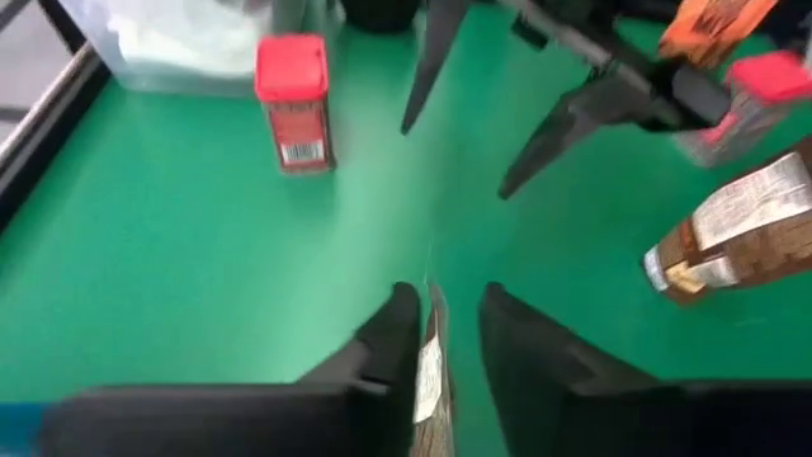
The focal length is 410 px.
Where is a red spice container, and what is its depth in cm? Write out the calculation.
Location: (292, 83)
Opposite edges: (288, 34), (298, 171)
Size in the image = sqrt((298 - 288)^2 + (171 - 34)^2) = 137 px
Physical size: about 10.3 cm
Distance from the camera = focal length * physical size / size in the image = 410 * 10.3 / 137 = 30.8 cm
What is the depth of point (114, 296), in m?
0.272
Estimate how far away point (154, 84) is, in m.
0.374
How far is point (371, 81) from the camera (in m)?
0.418
